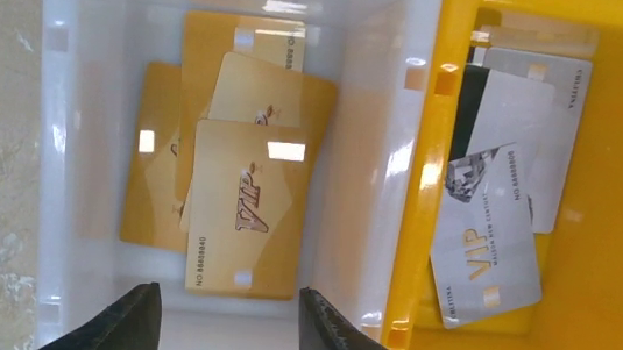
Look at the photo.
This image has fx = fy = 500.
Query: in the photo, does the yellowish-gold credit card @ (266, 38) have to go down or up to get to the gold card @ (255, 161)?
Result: down
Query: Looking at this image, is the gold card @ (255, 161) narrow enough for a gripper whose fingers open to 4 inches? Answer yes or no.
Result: Yes.
